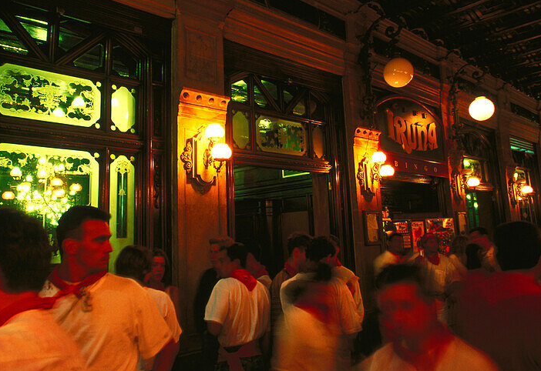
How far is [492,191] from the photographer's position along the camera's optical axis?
418 inches

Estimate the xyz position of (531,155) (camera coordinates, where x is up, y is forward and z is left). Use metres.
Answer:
(0.92, 12.72, -7.77)

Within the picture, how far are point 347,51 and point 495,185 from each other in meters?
6.06

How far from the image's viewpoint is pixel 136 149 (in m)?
4.64

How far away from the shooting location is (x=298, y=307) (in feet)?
7.91

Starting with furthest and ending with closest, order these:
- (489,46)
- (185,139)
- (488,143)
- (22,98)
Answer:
(488,143) > (489,46) > (185,139) > (22,98)

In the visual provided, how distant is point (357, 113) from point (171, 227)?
155 inches

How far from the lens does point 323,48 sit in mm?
6659

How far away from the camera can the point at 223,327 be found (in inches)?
136

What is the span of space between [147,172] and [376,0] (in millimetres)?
5165

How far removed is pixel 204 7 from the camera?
16.6 feet

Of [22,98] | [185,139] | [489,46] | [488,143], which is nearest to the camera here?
[22,98]

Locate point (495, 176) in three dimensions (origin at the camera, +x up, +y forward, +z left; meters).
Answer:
(0.25, 10.74, -5.65)

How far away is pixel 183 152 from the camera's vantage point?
186 inches

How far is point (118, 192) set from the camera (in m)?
4.50

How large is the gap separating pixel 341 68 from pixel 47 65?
4.59m

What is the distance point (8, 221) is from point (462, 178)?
9.49 m

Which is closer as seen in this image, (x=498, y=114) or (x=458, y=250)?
(x=458, y=250)

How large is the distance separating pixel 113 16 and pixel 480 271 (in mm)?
4701

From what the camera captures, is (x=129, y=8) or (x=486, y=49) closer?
(x=129, y=8)

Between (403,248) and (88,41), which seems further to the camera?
(403,248)

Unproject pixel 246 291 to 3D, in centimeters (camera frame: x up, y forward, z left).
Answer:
(-88, 354, 20)

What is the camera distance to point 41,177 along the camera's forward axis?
4016mm
